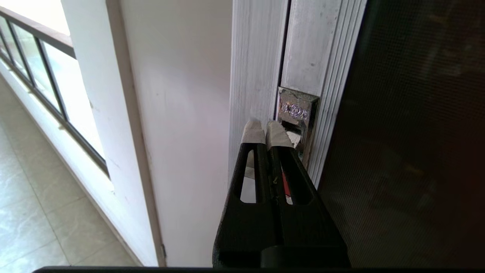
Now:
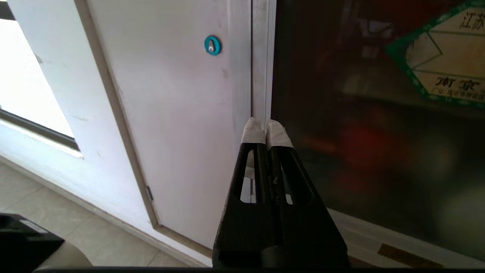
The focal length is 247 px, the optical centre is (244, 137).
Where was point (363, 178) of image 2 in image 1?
out of view
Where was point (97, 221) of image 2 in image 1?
[118, 249]
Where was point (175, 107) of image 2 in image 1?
[194, 194]
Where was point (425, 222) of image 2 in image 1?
out of view
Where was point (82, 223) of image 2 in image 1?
[104, 247]
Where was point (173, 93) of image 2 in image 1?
[195, 182]
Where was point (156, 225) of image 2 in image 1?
out of view
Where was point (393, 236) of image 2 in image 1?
out of view
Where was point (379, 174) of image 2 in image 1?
out of view
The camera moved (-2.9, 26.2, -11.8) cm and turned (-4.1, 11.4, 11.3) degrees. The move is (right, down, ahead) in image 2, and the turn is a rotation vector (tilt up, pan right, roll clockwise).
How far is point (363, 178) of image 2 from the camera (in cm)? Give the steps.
Same point in image 1: out of view, so can't triangulate
Depth by eye ≈ 43.1 cm
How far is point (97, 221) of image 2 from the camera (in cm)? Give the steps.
Same point in image 1: (118, 249)
Lens distortion: small
Corrected for the turn = (118, 249) rotated by (4.1, -11.4, -11.3) degrees = (81, 270)
Shift in y = 270 − 221 = 49 px
Pixels from centre = 270 − 137 = 133 px
Depth = (focal length × move down − pixels from centre × move ahead) ÷ shift = (247 × 26.2 − 133 × (-11.8)) ÷ 49 = (6471.4 − (-1569.4)) ÷ 49 = 8040.8 ÷ 49 = 164.1 cm
